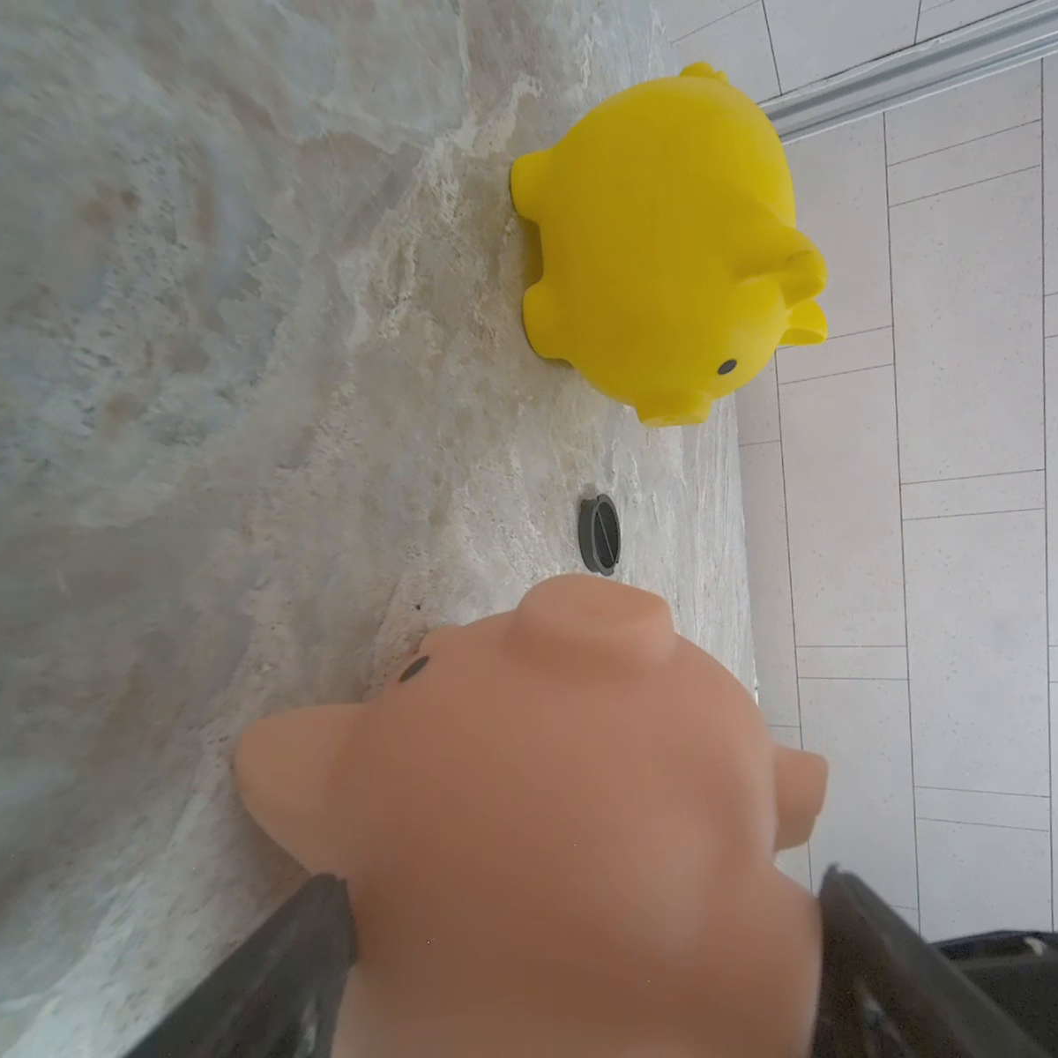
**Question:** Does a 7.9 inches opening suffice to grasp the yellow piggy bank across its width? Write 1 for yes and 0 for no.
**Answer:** 1

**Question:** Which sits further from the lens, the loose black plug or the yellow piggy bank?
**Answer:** the loose black plug

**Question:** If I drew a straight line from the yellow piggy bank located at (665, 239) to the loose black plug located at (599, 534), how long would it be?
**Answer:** around 4.9 inches

